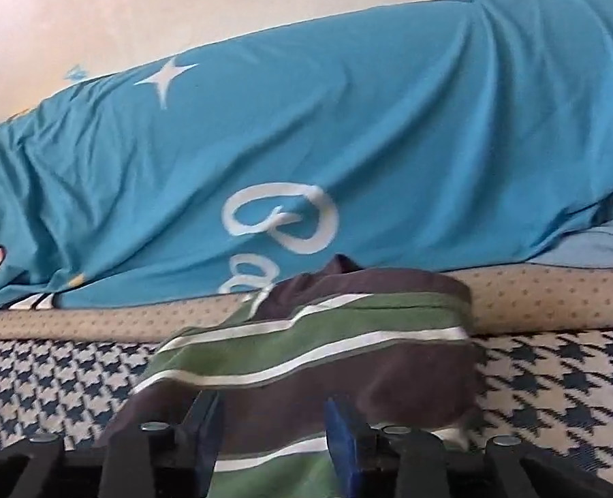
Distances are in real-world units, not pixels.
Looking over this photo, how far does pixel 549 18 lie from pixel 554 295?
0.518ft

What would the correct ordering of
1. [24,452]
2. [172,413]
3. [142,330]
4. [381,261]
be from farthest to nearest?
[142,330] → [381,261] → [172,413] → [24,452]

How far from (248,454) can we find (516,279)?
166 millimetres

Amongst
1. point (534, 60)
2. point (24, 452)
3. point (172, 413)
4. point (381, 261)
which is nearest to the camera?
point (24, 452)

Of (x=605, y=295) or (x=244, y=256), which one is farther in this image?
(x=244, y=256)

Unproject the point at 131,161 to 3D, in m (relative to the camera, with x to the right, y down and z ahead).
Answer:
(-0.124, -0.064, 0.345)

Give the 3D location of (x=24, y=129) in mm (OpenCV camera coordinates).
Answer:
(-235, -105, 374)

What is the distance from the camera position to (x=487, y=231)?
0.279 metres

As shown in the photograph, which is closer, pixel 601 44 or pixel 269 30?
pixel 601 44

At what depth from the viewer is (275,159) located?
312 mm

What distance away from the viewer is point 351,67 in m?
0.288

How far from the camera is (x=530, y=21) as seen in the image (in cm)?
25.2

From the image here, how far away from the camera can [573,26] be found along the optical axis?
9.57 inches

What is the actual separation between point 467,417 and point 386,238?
13.7cm

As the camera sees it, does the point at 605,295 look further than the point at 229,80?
No

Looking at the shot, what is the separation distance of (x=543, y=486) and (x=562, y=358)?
0.172 m

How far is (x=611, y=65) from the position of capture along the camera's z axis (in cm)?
23.5

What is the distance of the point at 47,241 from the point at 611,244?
40.5 centimetres

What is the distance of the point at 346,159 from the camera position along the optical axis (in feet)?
0.968

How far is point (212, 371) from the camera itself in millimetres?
243

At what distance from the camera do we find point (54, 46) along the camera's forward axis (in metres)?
0.425

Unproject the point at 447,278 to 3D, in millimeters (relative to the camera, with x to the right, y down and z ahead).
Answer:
(66, 13, 232)

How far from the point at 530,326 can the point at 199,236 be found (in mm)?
217
